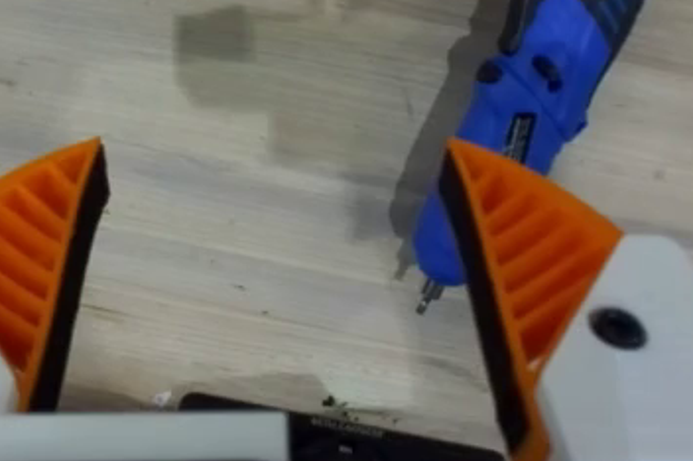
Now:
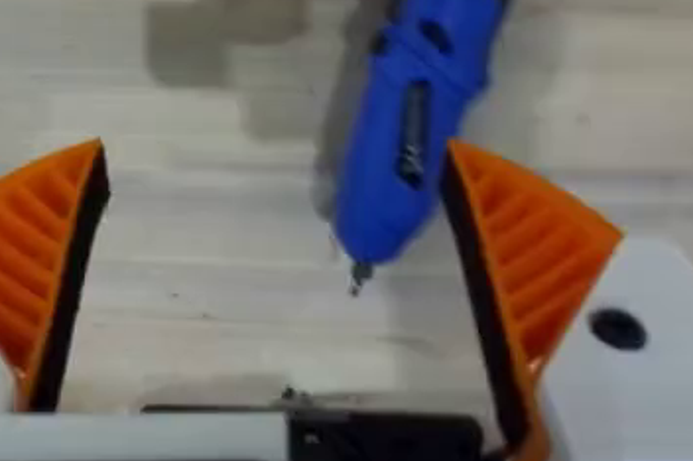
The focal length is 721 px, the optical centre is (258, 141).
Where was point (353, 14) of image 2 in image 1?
[461, 41]
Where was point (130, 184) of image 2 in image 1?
[218, 172]
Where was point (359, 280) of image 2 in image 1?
[427, 300]
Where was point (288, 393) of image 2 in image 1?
[328, 401]
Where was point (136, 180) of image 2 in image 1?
[224, 169]
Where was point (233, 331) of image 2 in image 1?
[288, 332]
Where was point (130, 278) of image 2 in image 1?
[199, 265]
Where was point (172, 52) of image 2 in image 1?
[282, 52]
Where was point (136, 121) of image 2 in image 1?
[235, 113]
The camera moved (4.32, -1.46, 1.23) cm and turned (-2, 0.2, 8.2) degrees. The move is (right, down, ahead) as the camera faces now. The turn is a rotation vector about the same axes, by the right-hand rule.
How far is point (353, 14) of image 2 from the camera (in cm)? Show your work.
In image 1: (461, 41)
Lens distortion: small
With the camera's turn undone = (461, 41) rotated by (2, -0.2, -8.2) degrees = (441, -13)
Shift in x = 441 − 353 = 88 px
Pixels from centre = 441 − 258 = 183 px
Depth = (focal length × move right − pixels from centre × move ahead) / shift = (721 × 4.32 − 183 × 1.23) / 88 = (3114.72 − 225.09) / 88 = 2889.63 / 88 = 32.8 cm
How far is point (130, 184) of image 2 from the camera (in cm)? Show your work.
In image 1: (218, 172)
Lens distortion: small
With the camera's turn undone = (218, 172) rotated by (2, -0.2, -8.2) degrees = (219, 152)
Shift in x = 219 − 130 = 89 px
Pixels from centre = 219 − 258 = -39 px
Depth = (focal length × move right − pixels from centre × move ahead) / shift = (721 × 4.32 − (-39) × 1.23) / 89 = (3114.72 − (-47.97)) / 89 = 3162.69 / 89 = 35.5 cm
